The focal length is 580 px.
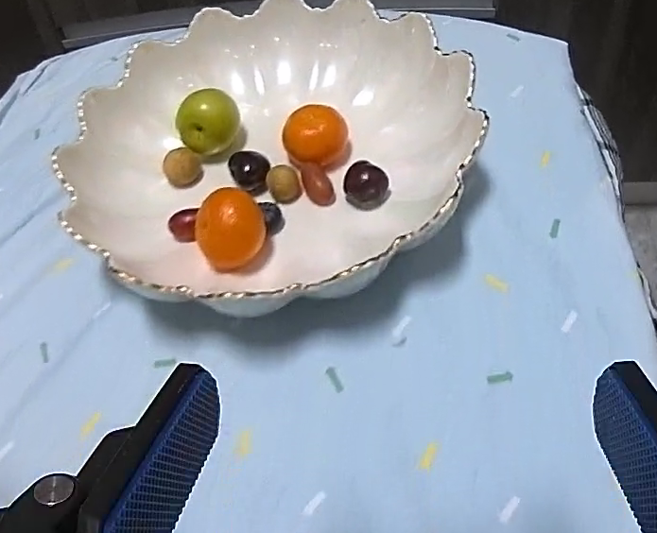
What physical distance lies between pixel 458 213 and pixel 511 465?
17.0 centimetres

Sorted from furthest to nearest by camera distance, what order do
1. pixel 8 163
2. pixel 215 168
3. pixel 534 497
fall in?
pixel 8 163
pixel 215 168
pixel 534 497

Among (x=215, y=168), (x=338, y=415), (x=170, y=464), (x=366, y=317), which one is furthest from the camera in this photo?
(x=215, y=168)

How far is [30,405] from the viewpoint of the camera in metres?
0.33

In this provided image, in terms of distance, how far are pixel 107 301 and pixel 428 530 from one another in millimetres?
244

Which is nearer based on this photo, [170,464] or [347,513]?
[170,464]

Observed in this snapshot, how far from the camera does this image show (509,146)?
39.9 centimetres

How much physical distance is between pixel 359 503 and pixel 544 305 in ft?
0.51

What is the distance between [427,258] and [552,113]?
16.2cm

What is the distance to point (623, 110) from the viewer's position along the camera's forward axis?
29.39 inches

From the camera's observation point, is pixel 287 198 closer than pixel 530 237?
No

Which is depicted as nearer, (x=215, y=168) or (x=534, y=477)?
(x=534, y=477)

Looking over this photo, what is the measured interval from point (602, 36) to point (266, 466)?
2.159 ft

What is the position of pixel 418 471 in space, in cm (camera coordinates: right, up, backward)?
(4.3, -10.5, -28.3)

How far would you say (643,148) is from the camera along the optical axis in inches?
31.72

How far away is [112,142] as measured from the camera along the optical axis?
15.84 inches

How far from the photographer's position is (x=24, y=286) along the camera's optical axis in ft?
1.25

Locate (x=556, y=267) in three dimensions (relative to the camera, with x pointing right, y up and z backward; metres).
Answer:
(0.138, -0.002, -0.336)

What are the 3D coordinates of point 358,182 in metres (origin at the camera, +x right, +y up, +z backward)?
(0.019, 0.053, -0.371)

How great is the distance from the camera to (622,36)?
25.44 inches

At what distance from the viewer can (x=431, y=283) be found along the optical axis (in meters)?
0.35

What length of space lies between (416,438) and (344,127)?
212 mm

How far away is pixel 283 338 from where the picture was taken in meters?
0.34
